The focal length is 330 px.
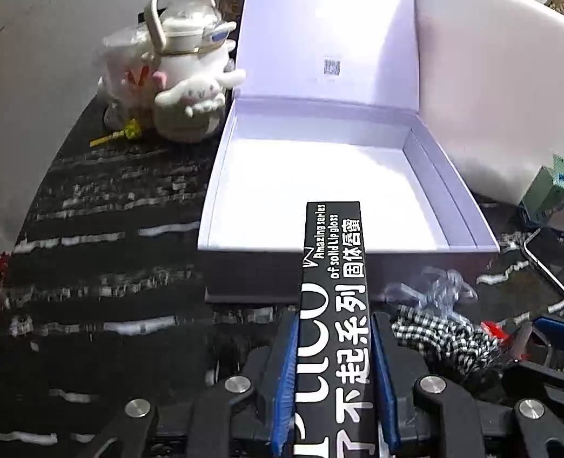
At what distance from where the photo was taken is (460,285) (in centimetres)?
19.3

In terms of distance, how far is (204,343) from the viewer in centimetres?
21.8

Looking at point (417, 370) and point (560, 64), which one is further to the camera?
point (560, 64)

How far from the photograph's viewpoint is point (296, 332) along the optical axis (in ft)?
0.358

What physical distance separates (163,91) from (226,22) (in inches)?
3.79

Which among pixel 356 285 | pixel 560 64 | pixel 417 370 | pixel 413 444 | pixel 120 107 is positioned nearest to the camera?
pixel 413 444

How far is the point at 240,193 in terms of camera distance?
0.324 m

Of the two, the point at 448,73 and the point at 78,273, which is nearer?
the point at 78,273

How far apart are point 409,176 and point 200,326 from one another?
27.9 centimetres

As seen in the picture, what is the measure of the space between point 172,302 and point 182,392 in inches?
2.81

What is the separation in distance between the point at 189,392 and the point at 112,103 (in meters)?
0.366

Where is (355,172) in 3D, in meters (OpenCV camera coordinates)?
(0.081, -0.063, 0.359)

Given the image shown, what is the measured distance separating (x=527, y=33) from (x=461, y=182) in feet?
0.597

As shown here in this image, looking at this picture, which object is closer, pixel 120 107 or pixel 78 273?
pixel 78 273

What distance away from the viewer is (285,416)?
0.258 ft

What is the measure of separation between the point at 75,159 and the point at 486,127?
50.6 centimetres

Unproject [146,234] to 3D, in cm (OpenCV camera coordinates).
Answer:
(-12.4, 0.4, 28.6)

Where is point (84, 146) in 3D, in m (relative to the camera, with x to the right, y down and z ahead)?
(-0.276, -0.112, 0.388)

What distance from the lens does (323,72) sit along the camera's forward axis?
0.353 metres

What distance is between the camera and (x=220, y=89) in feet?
1.083

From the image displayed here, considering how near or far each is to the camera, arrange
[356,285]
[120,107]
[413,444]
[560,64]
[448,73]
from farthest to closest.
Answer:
[120,107] > [448,73] > [560,64] > [356,285] > [413,444]

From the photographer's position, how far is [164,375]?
0.653 feet

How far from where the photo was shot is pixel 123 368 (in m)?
0.199
